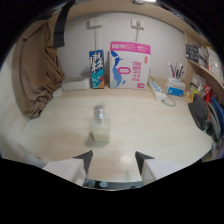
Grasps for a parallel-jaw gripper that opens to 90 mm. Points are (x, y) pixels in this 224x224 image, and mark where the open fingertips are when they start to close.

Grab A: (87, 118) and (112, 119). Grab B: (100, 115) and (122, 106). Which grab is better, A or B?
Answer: A

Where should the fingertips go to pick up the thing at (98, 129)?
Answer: [[88, 118], [111, 118]]

